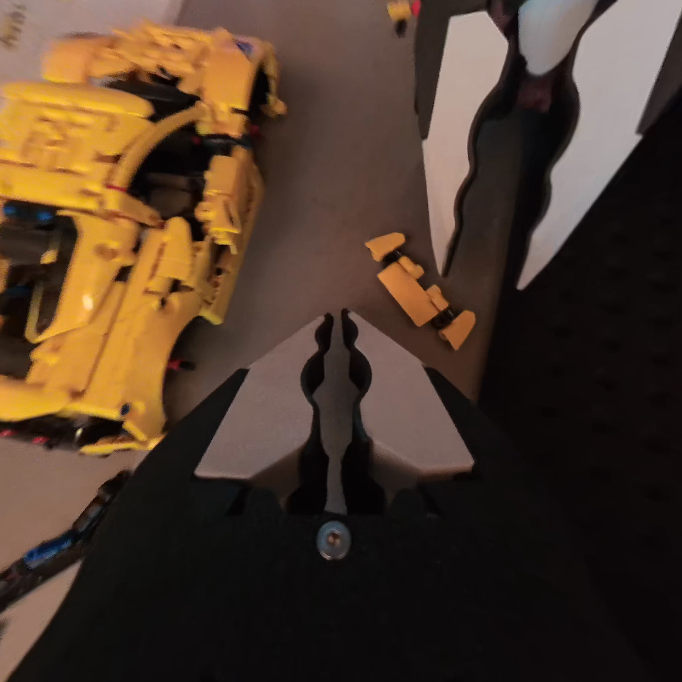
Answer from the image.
less depth (the spot at pixel (494, 224) vs the spot at pixel (318, 429)): the spot at pixel (318, 429)
farther of the spot at pixel (564, 378) and the spot at pixel (459, 440): the spot at pixel (564, 378)
the spot at pixel (168, 36) range from camera: 17.7 cm
dist the spot at pixel (494, 224) to the spot at pixel (645, 252): 8.0 cm
deeper of the spot at pixel (135, 422) and the spot at pixel (645, 252): the spot at pixel (645, 252)
